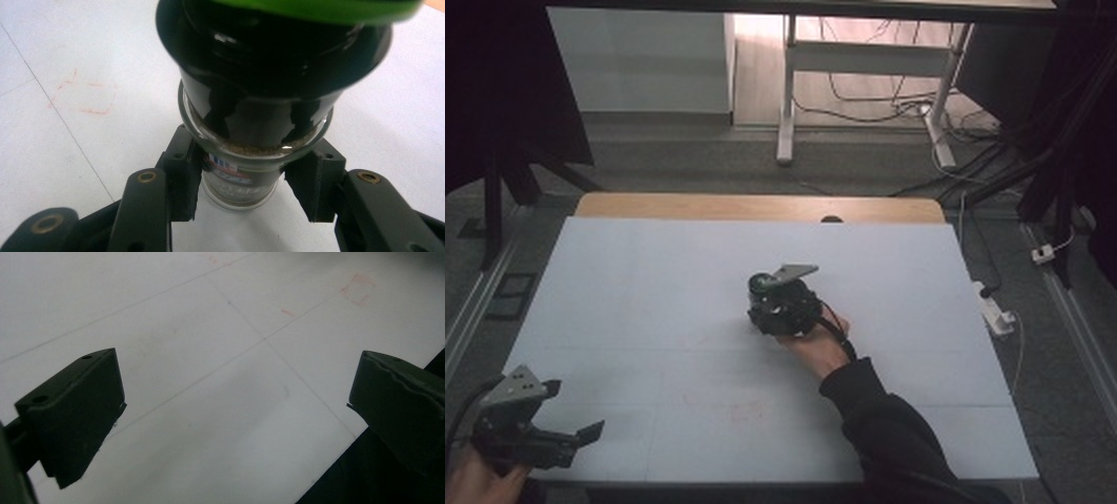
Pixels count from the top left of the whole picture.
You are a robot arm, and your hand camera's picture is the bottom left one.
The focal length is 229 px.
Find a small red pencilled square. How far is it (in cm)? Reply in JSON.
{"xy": [358, 288], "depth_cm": 24.9}
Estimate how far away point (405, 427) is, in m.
0.066
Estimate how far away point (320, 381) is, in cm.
19.2
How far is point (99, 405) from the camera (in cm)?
7.3
